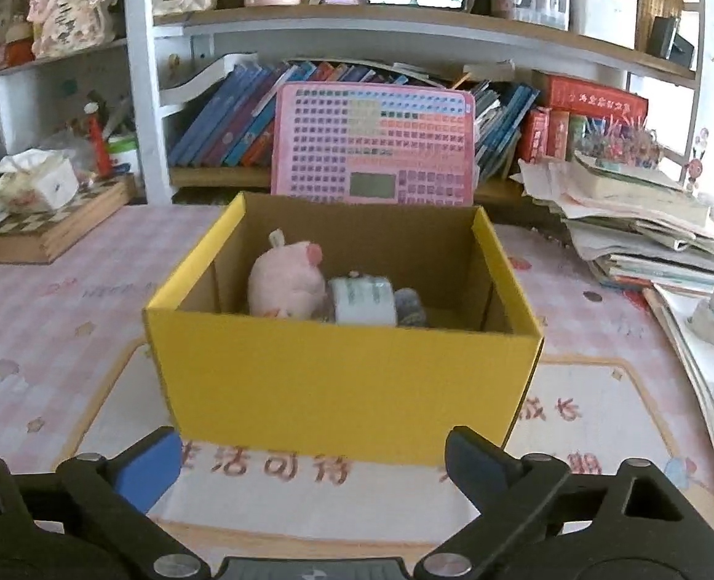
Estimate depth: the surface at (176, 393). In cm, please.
26.4 cm
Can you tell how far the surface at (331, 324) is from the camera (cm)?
24.8 cm
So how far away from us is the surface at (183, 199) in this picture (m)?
0.786 m
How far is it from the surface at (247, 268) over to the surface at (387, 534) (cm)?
29.6 cm
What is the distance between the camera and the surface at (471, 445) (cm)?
10.4 cm
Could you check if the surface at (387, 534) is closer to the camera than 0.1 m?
No
